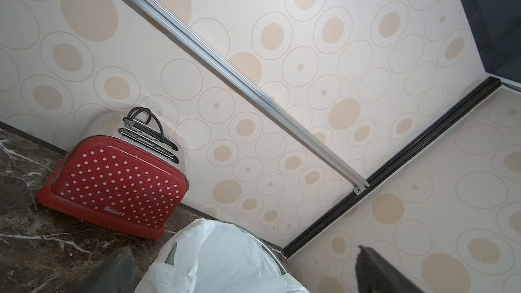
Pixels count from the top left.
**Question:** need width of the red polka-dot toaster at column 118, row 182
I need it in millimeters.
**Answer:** Somewhere near 243 mm.

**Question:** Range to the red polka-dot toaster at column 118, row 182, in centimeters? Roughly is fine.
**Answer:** I'd say 47 cm.

